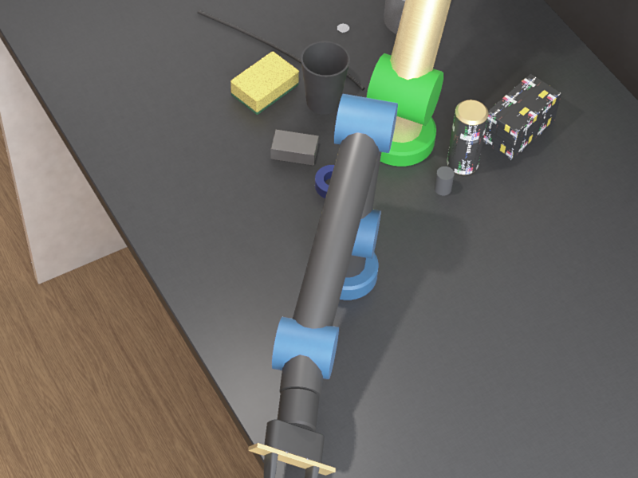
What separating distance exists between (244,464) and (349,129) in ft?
3.927

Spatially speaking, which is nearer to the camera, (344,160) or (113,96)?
(344,160)

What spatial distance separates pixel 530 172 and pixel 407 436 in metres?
0.550

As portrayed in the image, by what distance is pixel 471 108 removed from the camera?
2247 mm

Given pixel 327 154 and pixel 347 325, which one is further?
pixel 327 154

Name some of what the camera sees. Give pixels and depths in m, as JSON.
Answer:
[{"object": "sponge", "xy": [265, 83], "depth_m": 2.398}]

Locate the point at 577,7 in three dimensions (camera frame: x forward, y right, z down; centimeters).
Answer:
(275.2, 50.7, -45.4)

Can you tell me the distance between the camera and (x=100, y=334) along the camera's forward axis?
3.194 m

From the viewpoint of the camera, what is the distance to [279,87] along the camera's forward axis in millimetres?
2401

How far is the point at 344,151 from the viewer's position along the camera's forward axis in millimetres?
2021

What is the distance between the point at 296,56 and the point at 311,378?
0.752m

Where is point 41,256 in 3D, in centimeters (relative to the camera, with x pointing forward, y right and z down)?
(320.0, -63.4, 4.1)

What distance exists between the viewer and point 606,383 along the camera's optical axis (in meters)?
2.106

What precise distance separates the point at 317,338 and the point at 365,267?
0.260 metres

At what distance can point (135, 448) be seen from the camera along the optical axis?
9.922 ft

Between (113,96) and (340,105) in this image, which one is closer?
(340,105)

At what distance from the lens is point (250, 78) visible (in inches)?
94.62

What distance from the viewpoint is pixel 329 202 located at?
2004mm
